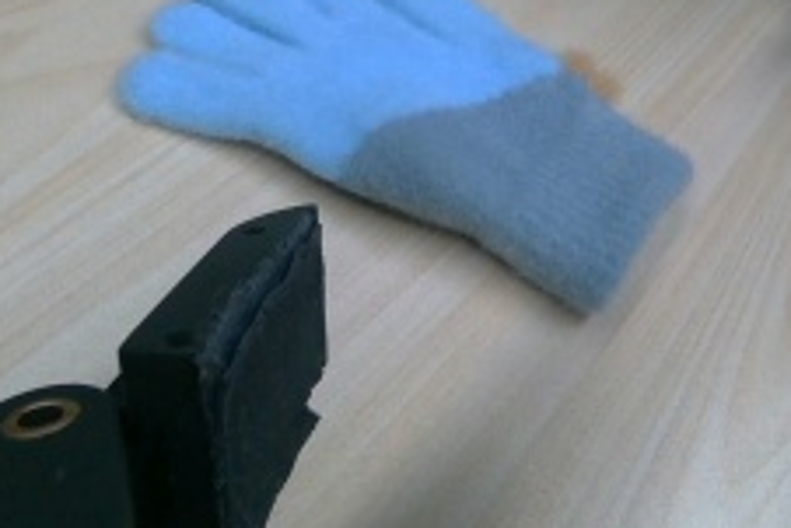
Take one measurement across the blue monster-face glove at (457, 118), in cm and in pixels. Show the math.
True size ~ 13.0 cm
Opposite edges: (189, 1), (663, 209)
Apparent size = sqrt((663 - 189)**2 + (209 - 1)**2) = 518 px
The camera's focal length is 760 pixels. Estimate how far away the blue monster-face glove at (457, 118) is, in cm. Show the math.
Distance = focal length * true size / apparent size = 760 * 13.0 / 518 = 19.1 cm
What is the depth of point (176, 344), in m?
0.067
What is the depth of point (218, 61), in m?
0.183
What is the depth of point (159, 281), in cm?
15.3
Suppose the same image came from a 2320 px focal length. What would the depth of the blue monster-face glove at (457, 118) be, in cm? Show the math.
Distance = focal length * true size / apparent size = 2320 * 13.0 / 518 = 58.2 cm
